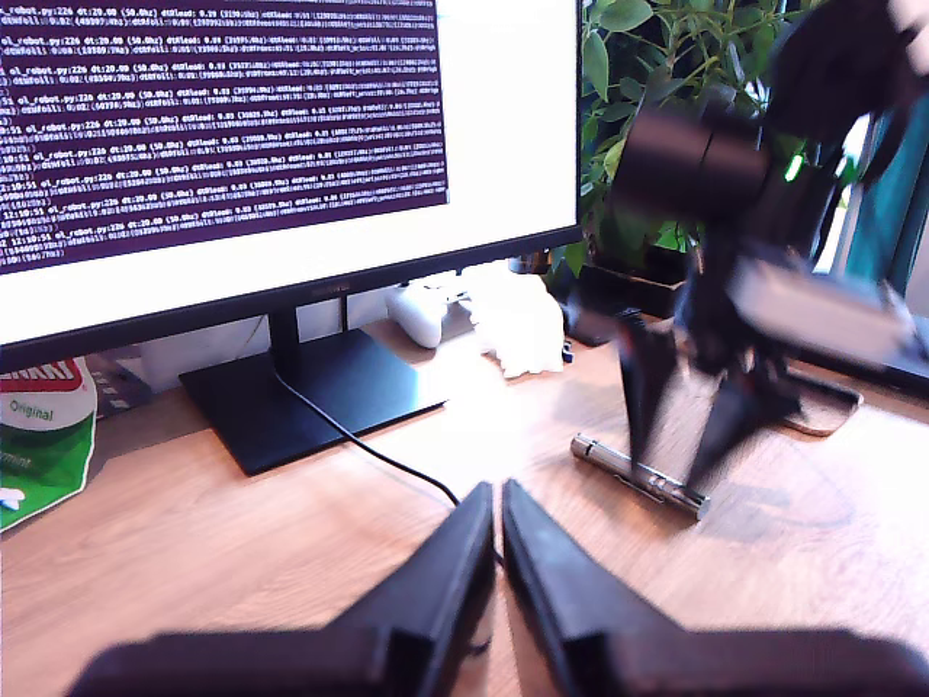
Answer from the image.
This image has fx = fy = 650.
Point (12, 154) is two hundred thirty-two millimetres above the table.
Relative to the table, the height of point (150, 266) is one hundred fifty-six millimetres.
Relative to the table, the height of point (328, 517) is zero millimetres.
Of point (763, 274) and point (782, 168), point (782, 168) is higher.
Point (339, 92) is two hundred fifty-six millimetres above the table.
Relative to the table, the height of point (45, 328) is one hundred thirty millimetres.
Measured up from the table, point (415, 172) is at one hundred ninety-five millimetres.
